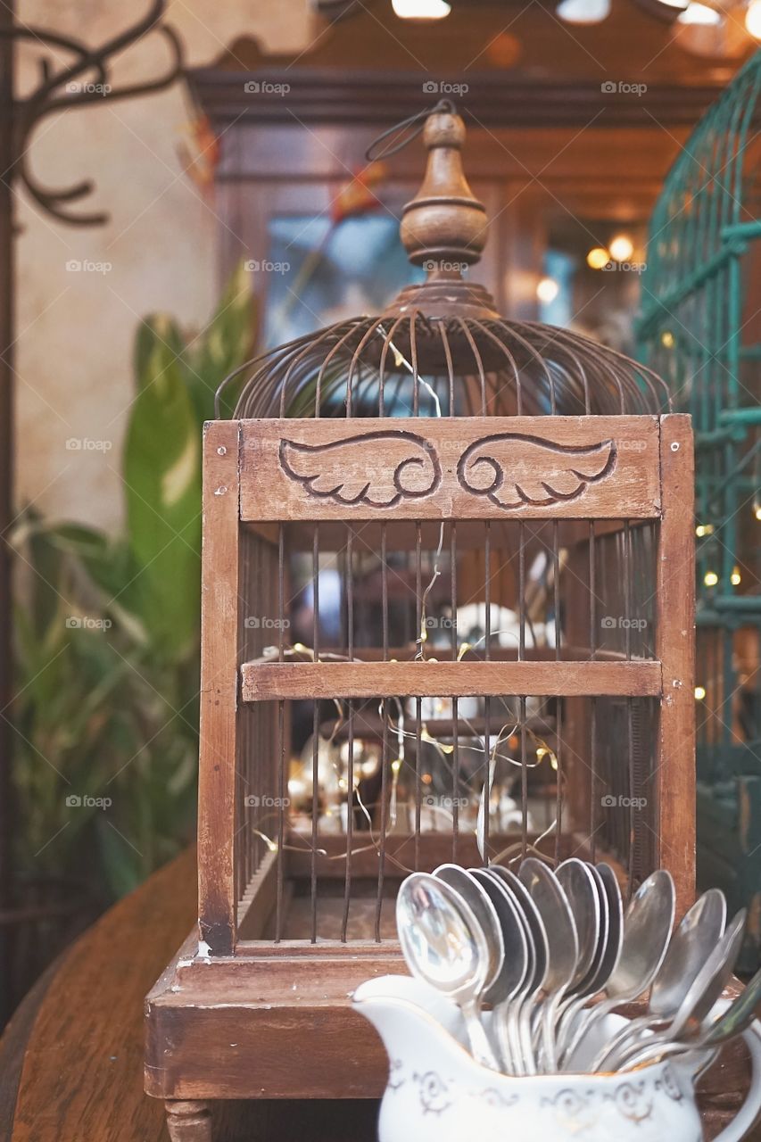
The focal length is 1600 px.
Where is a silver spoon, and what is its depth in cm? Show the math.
Location: (558, 946)
Opposite edges: (546, 865), (556, 1069)
Apparent size = sqrt((556 - 546)**2 + (1069 - 865)**2) = 204 px
Actual size ~ 8.1 cm
Distance from the camera = focal length * actual size / apparent size = 1600 * 8.1 / 204 = 63.5 cm
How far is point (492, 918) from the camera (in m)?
0.64
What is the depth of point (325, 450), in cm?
74.4
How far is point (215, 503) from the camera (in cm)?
74.1
